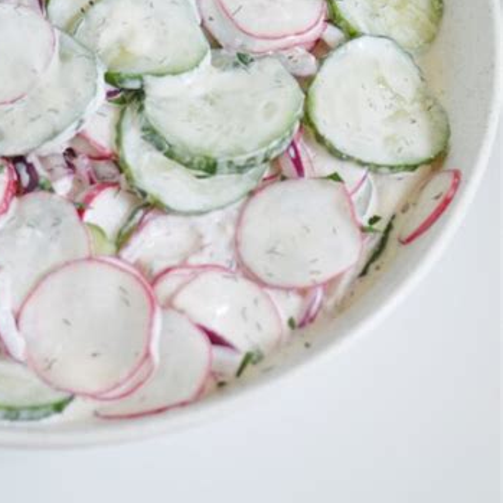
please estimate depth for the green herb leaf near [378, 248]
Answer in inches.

22.6

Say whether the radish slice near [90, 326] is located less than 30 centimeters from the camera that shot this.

no

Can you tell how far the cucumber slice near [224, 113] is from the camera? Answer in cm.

57.4

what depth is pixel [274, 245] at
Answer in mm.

557

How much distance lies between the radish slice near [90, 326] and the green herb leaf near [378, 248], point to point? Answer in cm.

8.8

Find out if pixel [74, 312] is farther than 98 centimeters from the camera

no

